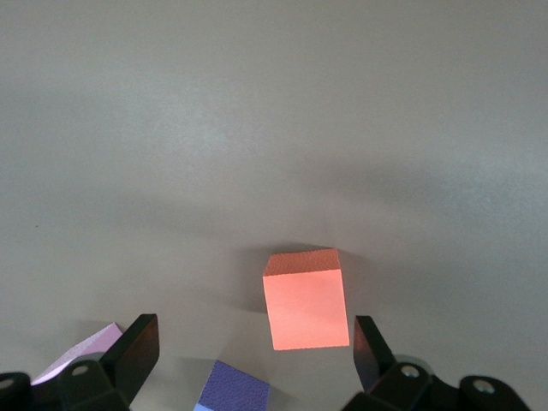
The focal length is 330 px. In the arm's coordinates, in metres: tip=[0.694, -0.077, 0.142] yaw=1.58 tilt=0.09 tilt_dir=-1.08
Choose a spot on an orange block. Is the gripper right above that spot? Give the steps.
Orange block: at (301, 282)
Going straight down, the gripper lands at: (272, 275)
Offset right in the image ≈ 0.023 m
Offset up in the image ≈ -0.004 m
Image right, in the arm's axes = (cos(yaw), sin(yaw)) = (cos(1.58), sin(1.58)) = (-0.009, 1.000)
Image up, in the arm's axes = (-sin(yaw), cos(yaw)) = (-1.000, -0.009)
Move = offset right * image right + offset up * image up = 0.023 * (-0.009, 1.000) + (-0.004) * (-1.000, -0.009) = (0.004, 0.023) m
New position = tip + move = (0.694, -0.077) + (0.004, 0.023) = (0.698, -0.054) m
Length of the move = sqrt(0.004^2 + 0.023^2) = 0.023 m
Lined up (within 0.02 m)? 0.023 >= 0.02, so no
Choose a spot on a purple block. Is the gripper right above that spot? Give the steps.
Purple block: at (231, 390)
Going straight down, the gripper lands at: (272, 275)
Offset right in the image ≈ -0.043 m
Offset up in the image ≈ -0.123 m
Image right, in the arm's axes = (cos(yaw), sin(yaw)) = (cos(1.58), sin(1.58)) = (-0.009, 1.000)
Image up, in the arm's axes = (-sin(yaw), cos(yaw)) = (-1.000, -0.009)
Move = offset right * image right + offset up * image up = -0.043 * (-0.009, 1.000) + (-0.123) * (-1.000, -0.009) = (0.123, -0.042) m
New position = tip + move = (0.694, -0.077) + (0.123, -0.042) = (0.817, -0.119) m
Length of the move = sqrt(0.123^2 + (-0.042)^2) = 0.130 m
Lined up (within 0.02 m)? 0.130 >= 0.02, so no
